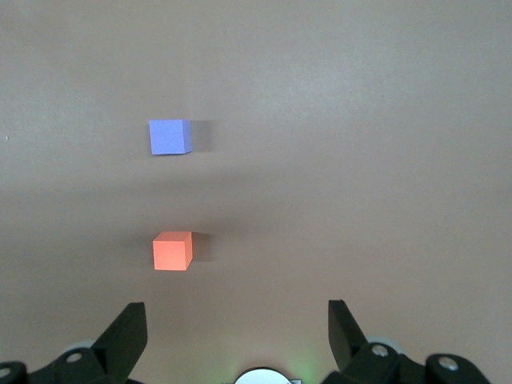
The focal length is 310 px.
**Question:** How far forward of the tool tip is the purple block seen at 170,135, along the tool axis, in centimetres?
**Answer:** 39.9

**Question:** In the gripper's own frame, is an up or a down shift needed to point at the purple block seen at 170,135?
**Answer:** up

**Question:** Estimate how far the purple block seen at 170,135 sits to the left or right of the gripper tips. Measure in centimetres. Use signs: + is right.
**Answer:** -14.1

